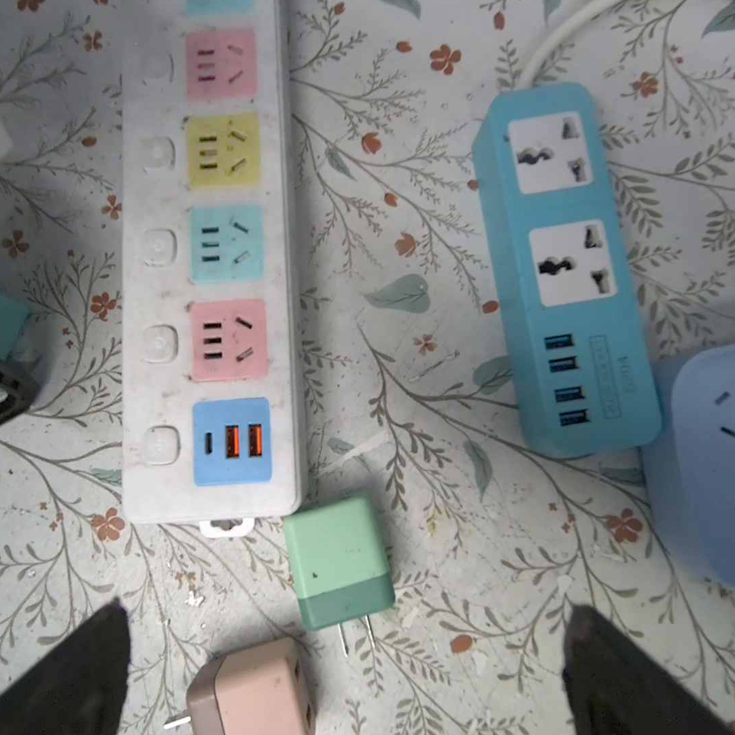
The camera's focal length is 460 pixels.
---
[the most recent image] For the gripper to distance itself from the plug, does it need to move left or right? right
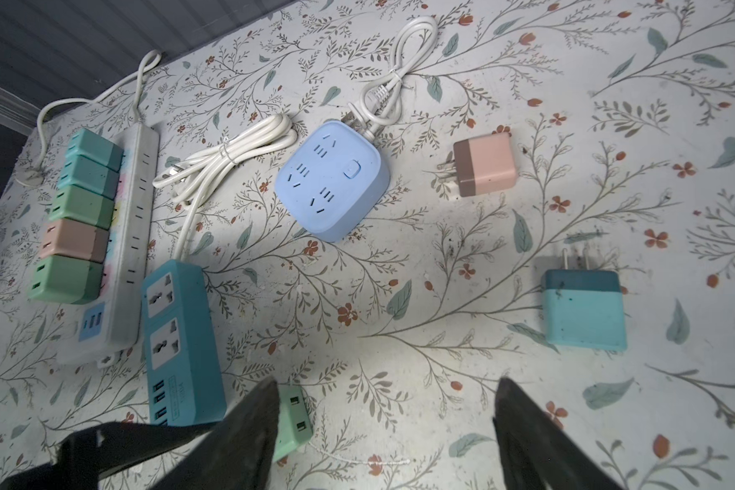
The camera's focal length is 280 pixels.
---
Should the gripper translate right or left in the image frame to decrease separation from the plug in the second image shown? right
